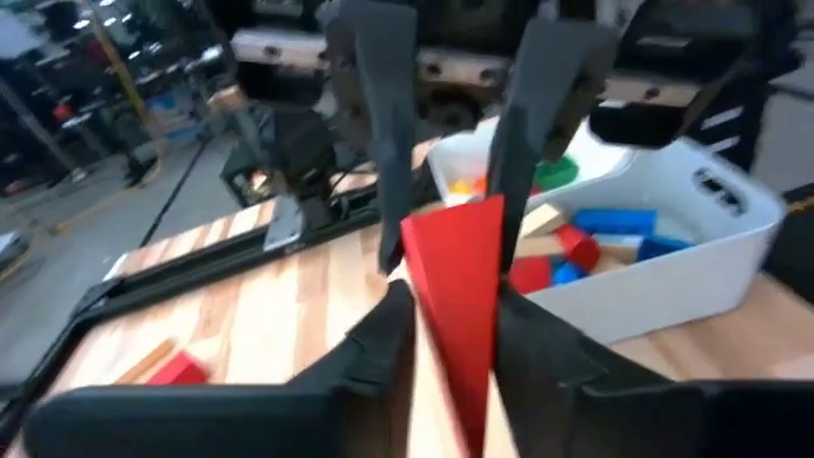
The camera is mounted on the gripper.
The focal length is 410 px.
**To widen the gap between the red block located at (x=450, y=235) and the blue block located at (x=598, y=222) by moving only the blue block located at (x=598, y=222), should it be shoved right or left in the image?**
right

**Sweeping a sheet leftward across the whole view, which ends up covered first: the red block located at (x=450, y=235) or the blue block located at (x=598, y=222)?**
the blue block

